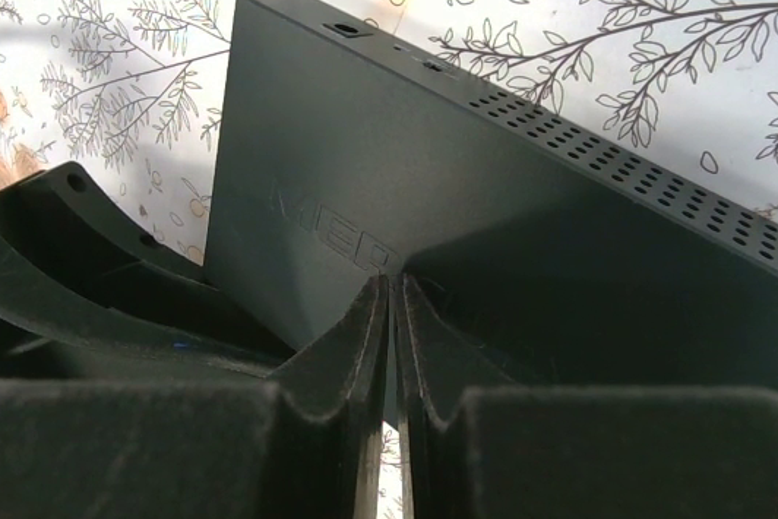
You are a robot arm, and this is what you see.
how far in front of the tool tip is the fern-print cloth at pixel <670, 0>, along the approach 3.0cm
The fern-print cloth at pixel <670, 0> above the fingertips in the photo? Yes
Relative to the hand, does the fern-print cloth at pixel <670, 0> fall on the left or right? Right
